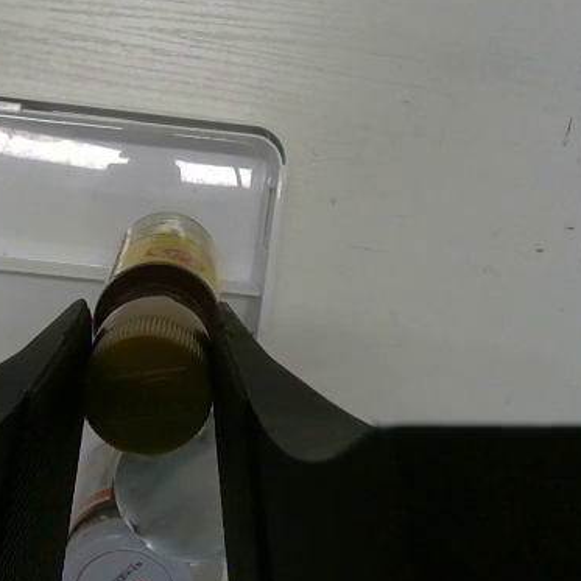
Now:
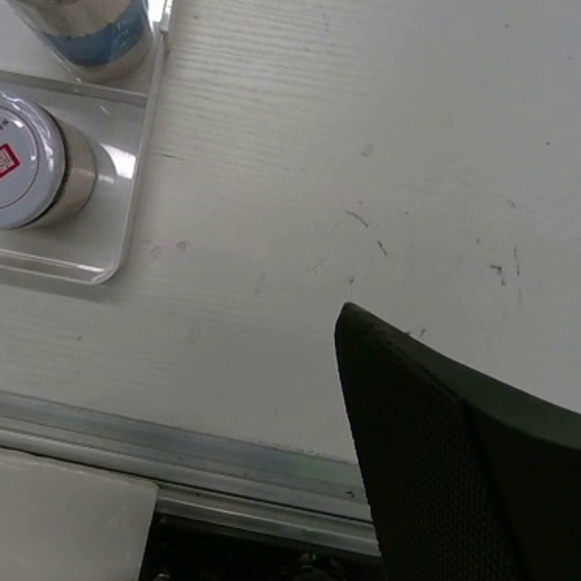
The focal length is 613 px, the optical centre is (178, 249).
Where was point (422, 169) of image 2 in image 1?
hidden
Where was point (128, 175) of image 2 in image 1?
hidden
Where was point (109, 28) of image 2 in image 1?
hidden
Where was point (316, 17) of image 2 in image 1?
[387, 316]
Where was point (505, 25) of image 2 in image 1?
[564, 310]
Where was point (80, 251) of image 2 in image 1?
hidden
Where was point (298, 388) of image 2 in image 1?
out of view
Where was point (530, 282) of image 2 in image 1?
out of view
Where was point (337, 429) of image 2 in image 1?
out of view
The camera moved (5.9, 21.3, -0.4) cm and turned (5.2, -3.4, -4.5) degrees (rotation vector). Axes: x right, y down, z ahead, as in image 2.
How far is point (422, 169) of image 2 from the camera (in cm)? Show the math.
Match in image 1: hidden, so can't triangulate
Depth: about 34.9 cm
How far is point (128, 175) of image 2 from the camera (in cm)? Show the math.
Match in image 1: hidden, so can't triangulate
Depth: about 35.2 cm
